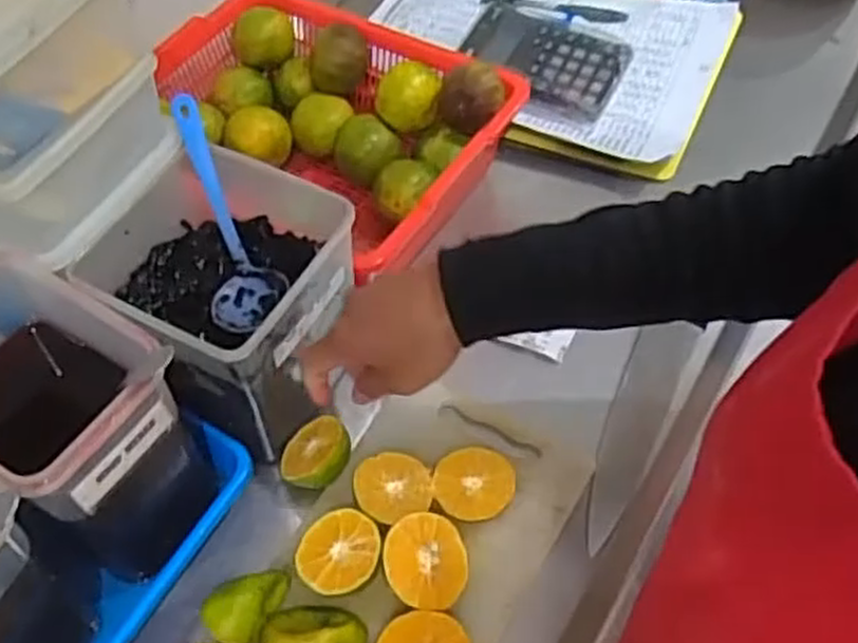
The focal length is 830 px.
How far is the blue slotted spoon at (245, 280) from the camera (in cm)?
55.2
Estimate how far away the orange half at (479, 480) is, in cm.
54.5
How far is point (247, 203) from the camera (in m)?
0.504
